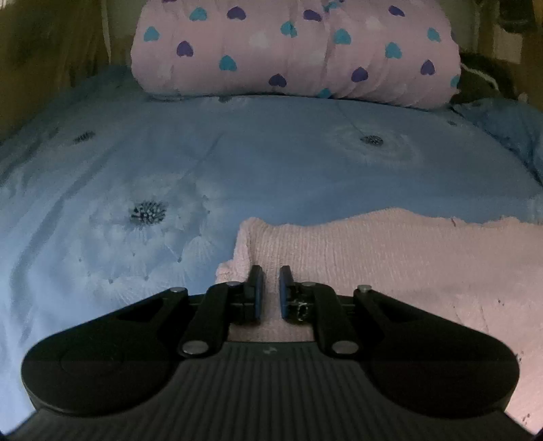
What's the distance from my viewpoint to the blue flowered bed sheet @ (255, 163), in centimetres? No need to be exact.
Its depth is about 33 cm.

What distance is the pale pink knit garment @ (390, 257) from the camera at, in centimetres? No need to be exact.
Approximately 17 cm.

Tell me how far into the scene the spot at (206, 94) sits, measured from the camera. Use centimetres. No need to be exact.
Approximately 57 cm.

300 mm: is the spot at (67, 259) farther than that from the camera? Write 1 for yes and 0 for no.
0

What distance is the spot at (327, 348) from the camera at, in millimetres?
The camera is 61 mm from the spot at (327, 348).

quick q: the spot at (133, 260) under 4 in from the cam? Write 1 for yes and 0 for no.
0

